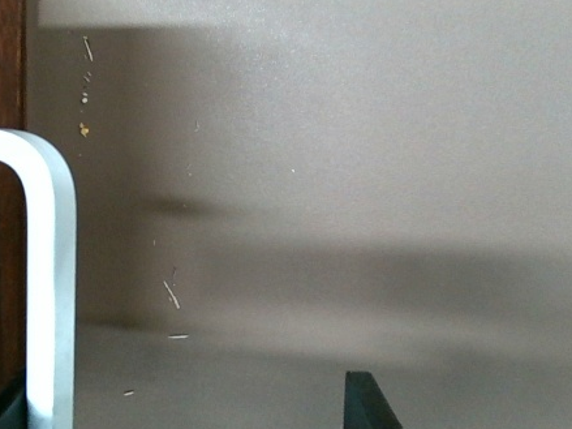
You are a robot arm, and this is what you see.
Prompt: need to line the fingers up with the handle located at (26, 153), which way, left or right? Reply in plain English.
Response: Left, judging by the image.

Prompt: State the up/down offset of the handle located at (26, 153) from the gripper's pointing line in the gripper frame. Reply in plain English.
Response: It's 2.9 inches up.

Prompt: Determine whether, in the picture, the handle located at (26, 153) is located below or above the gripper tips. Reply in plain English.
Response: The handle located at (26, 153) appears above the gripper tips in the picture.

